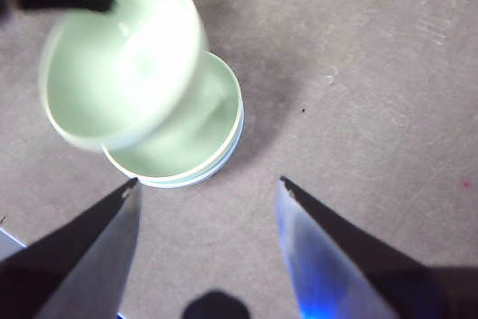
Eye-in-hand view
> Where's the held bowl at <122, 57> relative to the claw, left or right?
Left.
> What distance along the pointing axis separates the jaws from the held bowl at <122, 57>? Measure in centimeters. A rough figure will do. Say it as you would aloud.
Twenty-three centimetres.
